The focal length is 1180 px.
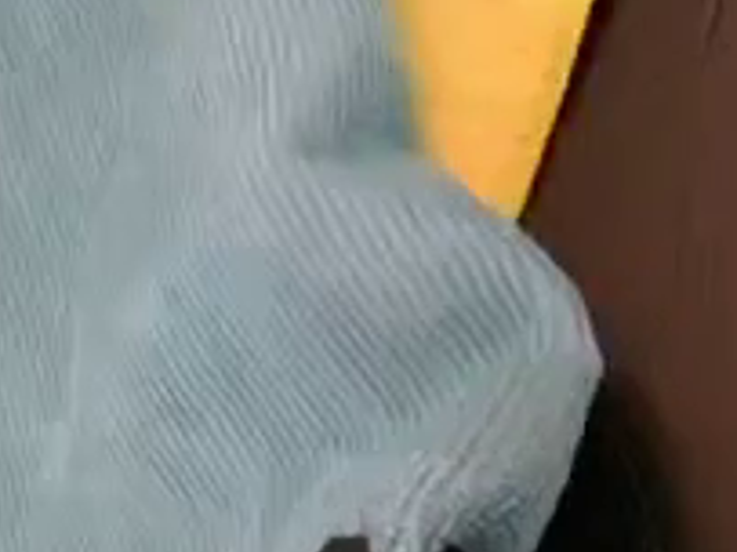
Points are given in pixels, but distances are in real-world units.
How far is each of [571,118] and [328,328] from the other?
0.194ft

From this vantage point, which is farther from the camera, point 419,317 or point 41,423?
point 41,423

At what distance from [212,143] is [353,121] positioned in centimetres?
2.3

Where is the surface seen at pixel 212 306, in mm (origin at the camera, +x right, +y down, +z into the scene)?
(-23, 5, 167)

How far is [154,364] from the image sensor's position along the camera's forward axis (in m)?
0.172

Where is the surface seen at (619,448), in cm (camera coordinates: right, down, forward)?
(3.6, 2.5, 17.0)

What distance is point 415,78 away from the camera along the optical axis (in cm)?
19.0

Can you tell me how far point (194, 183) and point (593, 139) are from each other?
6.2 centimetres

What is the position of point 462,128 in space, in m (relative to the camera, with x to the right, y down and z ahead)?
(0.014, -0.023, 0.191)

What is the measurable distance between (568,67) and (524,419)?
74 mm

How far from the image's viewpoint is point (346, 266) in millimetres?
157

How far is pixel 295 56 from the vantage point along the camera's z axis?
0.179 m

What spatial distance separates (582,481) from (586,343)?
0.107 ft

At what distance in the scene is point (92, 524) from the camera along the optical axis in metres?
0.172

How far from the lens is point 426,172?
0.167 meters

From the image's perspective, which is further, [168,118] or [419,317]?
[168,118]

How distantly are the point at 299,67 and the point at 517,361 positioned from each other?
0.197ft

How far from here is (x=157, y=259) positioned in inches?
7.05

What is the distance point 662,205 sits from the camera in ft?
0.589

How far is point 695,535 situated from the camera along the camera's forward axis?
16.2 centimetres
